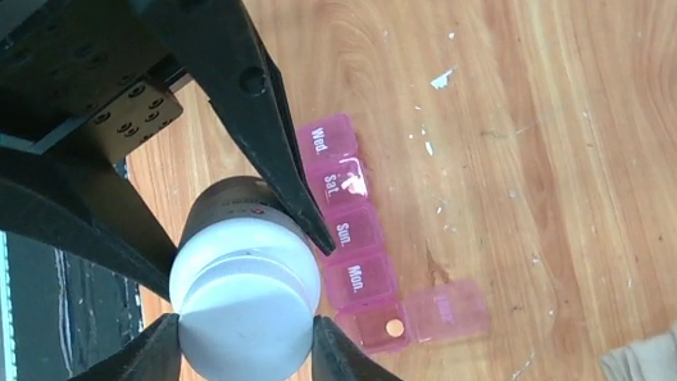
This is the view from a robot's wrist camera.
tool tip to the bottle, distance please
The bottle is 2.2 centimetres away.
